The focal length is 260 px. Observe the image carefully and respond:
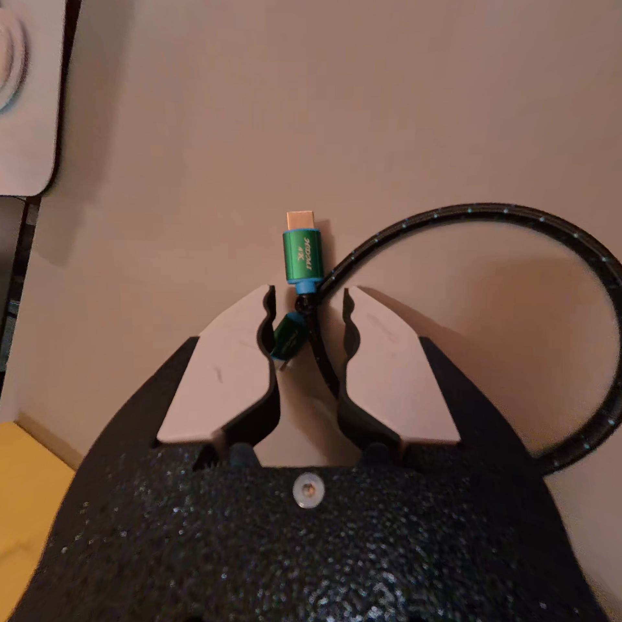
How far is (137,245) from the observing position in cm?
19.4

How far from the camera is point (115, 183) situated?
20.0cm

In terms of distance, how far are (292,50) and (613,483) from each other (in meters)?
0.27

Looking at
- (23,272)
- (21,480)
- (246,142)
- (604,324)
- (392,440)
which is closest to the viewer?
(392,440)

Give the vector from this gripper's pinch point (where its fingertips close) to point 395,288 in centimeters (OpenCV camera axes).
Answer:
(4.5, -0.1, -0.4)

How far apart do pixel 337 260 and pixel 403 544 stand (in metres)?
0.12

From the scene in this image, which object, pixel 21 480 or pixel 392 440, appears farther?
pixel 21 480

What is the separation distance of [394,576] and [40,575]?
57 mm

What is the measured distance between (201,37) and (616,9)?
0.712ft

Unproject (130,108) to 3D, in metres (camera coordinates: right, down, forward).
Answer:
(-0.134, -0.150, 0.193)

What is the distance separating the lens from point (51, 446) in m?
0.23

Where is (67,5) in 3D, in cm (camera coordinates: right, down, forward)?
(-19.8, -24.9, 21.3)

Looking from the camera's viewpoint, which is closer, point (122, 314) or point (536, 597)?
point (536, 597)

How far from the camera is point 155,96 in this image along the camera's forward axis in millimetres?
186

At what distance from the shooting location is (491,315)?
0.410 feet

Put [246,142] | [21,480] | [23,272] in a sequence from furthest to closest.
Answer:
[23,272], [21,480], [246,142]

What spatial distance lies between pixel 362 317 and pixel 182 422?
6.8 cm

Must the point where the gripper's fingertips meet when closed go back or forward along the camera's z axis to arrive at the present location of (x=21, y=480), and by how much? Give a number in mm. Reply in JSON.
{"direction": "forward", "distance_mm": 51}

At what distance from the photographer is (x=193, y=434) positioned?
6.2 centimetres

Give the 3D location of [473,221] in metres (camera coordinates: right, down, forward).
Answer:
(0.079, -0.043, 0.126)

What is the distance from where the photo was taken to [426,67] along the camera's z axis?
5.19 inches

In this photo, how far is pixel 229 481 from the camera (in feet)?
0.16

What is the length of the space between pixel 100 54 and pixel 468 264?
30.6 centimetres

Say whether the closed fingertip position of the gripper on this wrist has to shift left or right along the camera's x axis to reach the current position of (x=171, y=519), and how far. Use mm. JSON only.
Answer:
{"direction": "left", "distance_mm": 24}

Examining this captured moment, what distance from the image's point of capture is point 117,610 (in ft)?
0.12

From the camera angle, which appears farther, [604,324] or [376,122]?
[376,122]

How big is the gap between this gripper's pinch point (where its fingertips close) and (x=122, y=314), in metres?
0.15
